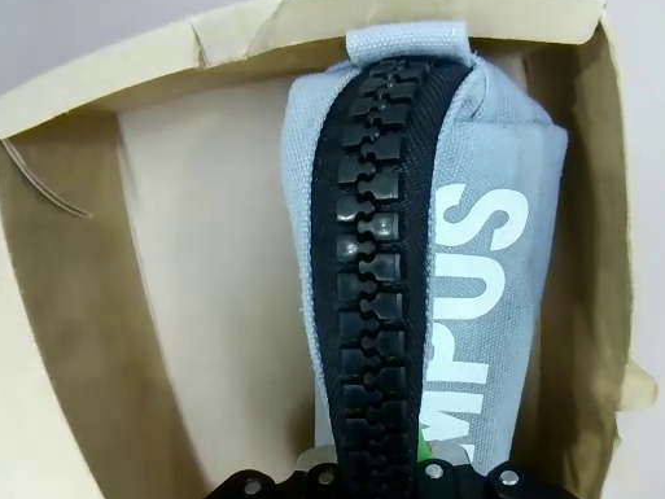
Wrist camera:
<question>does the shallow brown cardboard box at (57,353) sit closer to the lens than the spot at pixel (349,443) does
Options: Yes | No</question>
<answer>No</answer>
